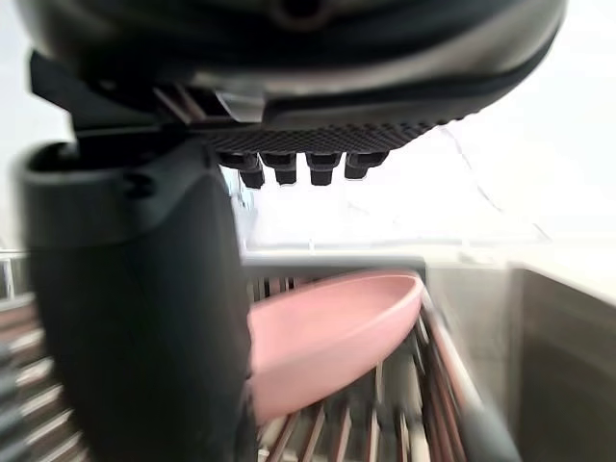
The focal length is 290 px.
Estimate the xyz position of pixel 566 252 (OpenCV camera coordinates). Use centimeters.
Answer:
(30.3, 2.0, 34.2)

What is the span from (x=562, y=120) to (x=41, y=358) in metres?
0.518

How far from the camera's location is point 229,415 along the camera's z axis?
0.057 m

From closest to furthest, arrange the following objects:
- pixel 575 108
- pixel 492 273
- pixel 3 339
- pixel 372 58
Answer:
pixel 372 58
pixel 3 339
pixel 492 273
pixel 575 108

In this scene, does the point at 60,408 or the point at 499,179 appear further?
the point at 499,179

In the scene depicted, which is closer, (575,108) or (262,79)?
(262,79)

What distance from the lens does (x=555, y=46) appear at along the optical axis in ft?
1.104

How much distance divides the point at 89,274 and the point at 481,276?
25.2 centimetres

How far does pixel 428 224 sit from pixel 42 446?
397mm

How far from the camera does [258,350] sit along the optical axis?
16.3 centimetres

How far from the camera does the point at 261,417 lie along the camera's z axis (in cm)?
7.7

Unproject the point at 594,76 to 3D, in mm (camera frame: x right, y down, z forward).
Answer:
(330, -186, 328)

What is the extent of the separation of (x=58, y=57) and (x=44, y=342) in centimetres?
4.3

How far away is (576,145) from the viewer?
33.6 cm

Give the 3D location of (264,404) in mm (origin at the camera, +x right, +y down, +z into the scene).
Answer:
(-13, 44, 76)

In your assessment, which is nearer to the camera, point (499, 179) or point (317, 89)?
point (317, 89)

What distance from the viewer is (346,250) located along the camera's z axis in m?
0.419

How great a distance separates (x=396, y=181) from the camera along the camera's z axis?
0.394m

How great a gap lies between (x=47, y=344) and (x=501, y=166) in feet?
1.412

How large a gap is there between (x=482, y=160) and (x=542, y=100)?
9.3 centimetres

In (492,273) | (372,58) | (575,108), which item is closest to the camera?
(372,58)

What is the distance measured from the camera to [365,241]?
1.347 ft

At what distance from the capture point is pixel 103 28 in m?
0.034
